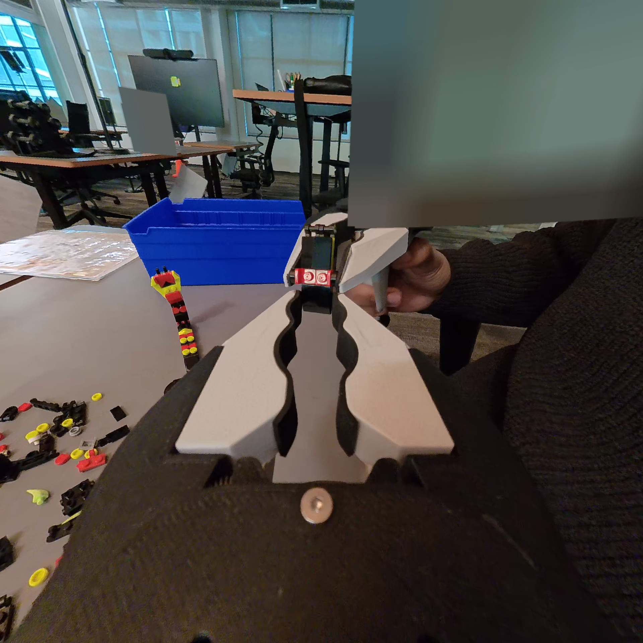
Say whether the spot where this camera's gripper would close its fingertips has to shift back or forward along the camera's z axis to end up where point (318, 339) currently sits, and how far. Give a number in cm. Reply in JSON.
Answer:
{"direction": "forward", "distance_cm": 21.2}

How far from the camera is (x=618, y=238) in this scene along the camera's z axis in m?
0.183

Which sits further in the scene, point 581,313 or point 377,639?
point 581,313

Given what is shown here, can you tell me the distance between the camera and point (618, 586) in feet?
0.354

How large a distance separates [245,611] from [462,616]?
31mm

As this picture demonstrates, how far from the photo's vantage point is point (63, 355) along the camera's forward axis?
315mm

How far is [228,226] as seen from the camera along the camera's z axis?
59.5cm

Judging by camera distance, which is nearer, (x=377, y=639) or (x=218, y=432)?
(x=377, y=639)

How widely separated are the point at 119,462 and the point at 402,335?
156.5cm

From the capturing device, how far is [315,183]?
185.05 inches

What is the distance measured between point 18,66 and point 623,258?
782.7 cm

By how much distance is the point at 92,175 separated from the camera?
1933 millimetres

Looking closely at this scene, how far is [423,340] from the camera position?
4.938 feet

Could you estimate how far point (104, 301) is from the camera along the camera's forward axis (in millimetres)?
413

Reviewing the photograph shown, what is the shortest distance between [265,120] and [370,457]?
6.758 feet

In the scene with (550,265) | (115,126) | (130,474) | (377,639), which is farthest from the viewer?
(115,126)

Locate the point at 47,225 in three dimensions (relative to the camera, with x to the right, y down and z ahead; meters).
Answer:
(-2.727, -0.957, 2.680)

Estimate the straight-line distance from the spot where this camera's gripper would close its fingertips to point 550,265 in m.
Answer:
0.288

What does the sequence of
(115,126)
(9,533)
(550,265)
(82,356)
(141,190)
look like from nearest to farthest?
(9,533) → (550,265) → (82,356) → (115,126) → (141,190)

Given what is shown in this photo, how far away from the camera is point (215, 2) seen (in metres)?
4.703

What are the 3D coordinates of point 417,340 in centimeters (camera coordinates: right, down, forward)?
(53.2, 10.3, 150.0)

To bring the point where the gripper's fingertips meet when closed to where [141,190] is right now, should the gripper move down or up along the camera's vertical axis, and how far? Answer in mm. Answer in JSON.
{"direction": "up", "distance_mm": 2072}

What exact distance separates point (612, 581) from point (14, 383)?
0.467 metres

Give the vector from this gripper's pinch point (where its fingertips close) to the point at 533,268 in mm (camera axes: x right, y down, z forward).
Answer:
(230, -43, 139)

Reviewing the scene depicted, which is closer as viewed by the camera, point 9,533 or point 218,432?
point 218,432

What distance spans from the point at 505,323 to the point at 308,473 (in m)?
0.281

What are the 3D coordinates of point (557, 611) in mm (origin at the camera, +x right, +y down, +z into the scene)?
(34, 42, 39)
